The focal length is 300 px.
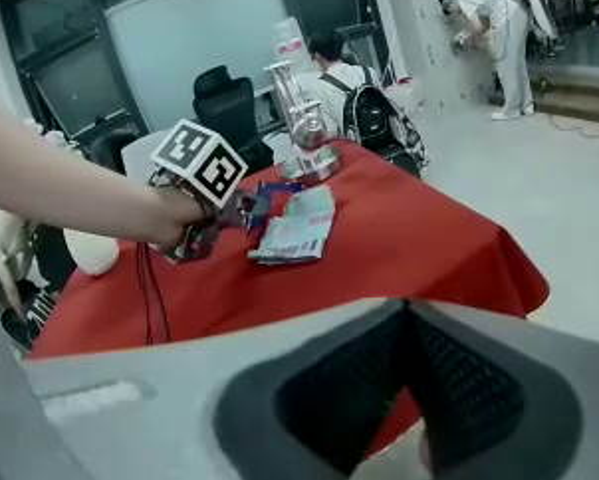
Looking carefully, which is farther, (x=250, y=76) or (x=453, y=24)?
(x=250, y=76)

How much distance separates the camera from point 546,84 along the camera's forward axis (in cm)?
191.2

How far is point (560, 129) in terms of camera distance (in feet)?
5.132

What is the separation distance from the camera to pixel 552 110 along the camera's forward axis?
1760 millimetres

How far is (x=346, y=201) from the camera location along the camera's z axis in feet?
1.709

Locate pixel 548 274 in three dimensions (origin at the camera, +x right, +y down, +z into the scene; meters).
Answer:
(0.970, 0.205, 0.970)

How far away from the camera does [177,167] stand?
1.143ft

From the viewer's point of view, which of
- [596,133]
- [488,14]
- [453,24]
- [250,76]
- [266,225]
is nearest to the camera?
[266,225]

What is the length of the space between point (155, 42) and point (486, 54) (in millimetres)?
3295

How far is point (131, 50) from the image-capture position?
243.0 cm

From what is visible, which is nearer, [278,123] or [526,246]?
[526,246]

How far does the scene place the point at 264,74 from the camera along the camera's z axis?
2.737 meters

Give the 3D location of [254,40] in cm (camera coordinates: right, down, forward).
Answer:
(-54.1, -183.4, 255.8)

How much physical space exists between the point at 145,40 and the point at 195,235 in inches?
116.37

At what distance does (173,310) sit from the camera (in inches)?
18.87

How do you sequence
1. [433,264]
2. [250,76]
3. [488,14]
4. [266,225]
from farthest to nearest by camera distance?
[250,76]
[488,14]
[266,225]
[433,264]

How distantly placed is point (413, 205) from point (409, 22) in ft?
8.659

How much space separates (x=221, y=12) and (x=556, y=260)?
126.59 inches

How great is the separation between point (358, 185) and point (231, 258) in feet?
0.836

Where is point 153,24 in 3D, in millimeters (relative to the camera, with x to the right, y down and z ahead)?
(-1482, -1803, 2354)

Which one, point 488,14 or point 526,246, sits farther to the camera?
point 488,14

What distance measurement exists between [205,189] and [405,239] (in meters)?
0.253

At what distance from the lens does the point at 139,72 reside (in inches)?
100.09
